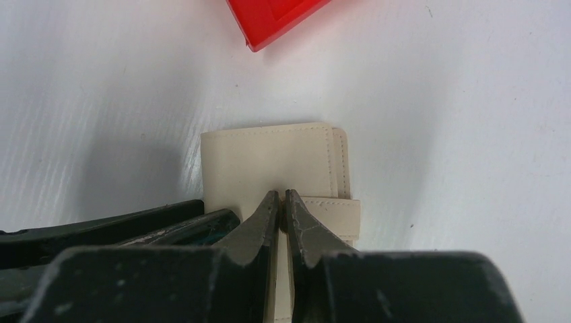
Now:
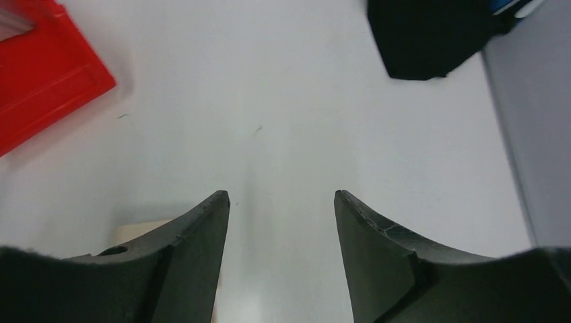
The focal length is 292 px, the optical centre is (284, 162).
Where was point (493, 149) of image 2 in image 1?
out of view
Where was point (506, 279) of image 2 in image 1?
on the gripper
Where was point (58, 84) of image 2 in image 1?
out of view
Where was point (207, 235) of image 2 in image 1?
on the gripper
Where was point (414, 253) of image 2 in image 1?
on the gripper
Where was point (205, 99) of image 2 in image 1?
out of view
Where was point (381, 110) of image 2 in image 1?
out of view
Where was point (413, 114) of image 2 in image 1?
out of view
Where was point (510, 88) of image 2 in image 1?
out of view
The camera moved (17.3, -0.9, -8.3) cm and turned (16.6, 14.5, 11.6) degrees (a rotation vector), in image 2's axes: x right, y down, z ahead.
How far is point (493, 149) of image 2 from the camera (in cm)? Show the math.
Same point in image 1: out of view, so can't triangulate
Depth by eye ~ 40.8 cm
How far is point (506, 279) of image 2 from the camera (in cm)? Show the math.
Same point in image 1: it moves with the camera, so can't triangulate
Depth by eye ~ 4.0 cm
